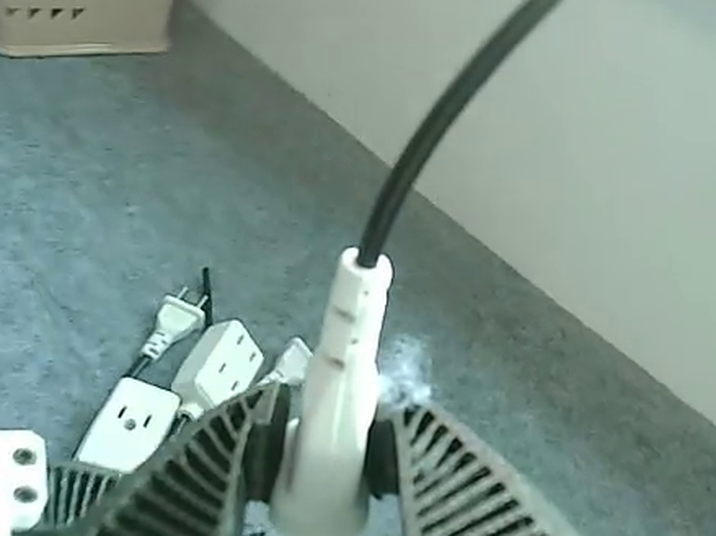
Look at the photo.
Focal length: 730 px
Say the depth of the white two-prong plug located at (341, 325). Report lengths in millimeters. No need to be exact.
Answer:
111 millimeters.
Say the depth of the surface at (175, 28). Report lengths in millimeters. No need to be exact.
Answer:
633 millimeters.
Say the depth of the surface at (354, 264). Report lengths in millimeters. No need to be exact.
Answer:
110 millimeters.
